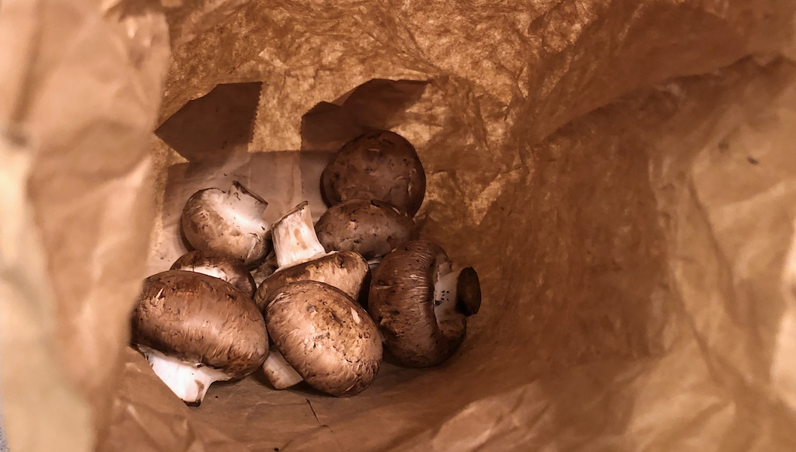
Q: How far does the camera sit from the white mushroom stem located at <184, 376>? (in centimetres) Return JSON.
A: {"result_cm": 24.1}
Q: real length of the white mushroom stem located at <184, 376>? (in centimetres) Return JSON.
A: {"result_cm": 3.2}
